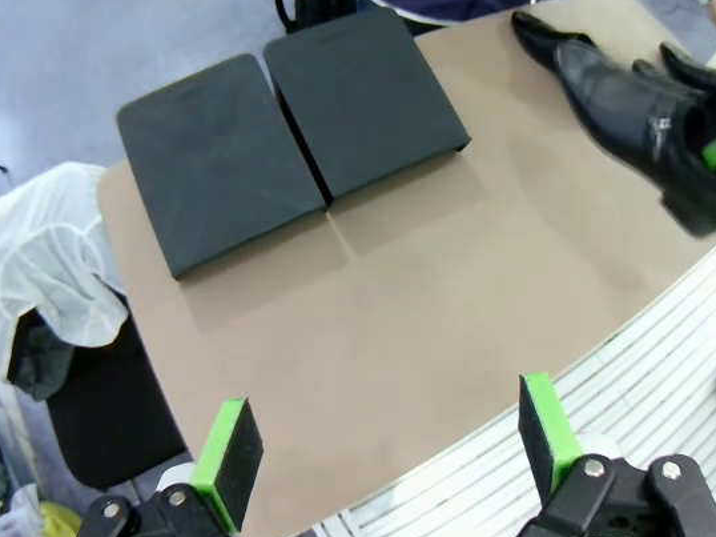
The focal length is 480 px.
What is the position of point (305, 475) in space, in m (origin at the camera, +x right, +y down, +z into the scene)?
(-0.065, 0.249, 0.547)

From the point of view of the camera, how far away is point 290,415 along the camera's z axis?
0.573m

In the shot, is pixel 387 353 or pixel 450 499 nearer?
pixel 387 353

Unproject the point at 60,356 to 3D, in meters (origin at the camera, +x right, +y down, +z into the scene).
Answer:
(-0.758, 0.223, 1.056)

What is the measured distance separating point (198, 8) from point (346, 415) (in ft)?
7.592

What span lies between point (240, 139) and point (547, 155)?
464 mm

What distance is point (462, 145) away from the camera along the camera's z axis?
2.109 feet

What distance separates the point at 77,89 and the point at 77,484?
1746 mm

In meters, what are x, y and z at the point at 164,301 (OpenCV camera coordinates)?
(-0.263, 0.045, 0.621)

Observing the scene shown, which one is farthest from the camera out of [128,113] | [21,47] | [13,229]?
[21,47]

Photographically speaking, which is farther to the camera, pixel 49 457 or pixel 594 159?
pixel 49 457

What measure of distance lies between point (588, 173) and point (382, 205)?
338mm

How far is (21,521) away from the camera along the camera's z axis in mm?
1091

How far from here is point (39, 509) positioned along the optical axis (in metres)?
1.125

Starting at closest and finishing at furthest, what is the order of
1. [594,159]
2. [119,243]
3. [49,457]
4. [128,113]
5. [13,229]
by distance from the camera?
1. [128,113]
2. [119,243]
3. [594,159]
4. [13,229]
5. [49,457]

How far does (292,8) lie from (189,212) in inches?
77.30

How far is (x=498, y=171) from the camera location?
0.696 metres

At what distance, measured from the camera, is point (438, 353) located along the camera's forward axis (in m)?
0.600

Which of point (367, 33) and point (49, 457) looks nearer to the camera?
point (367, 33)

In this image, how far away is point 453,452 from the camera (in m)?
0.686

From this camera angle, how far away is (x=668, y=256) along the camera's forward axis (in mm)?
649

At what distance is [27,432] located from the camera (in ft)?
4.617

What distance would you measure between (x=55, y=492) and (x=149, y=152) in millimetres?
1440
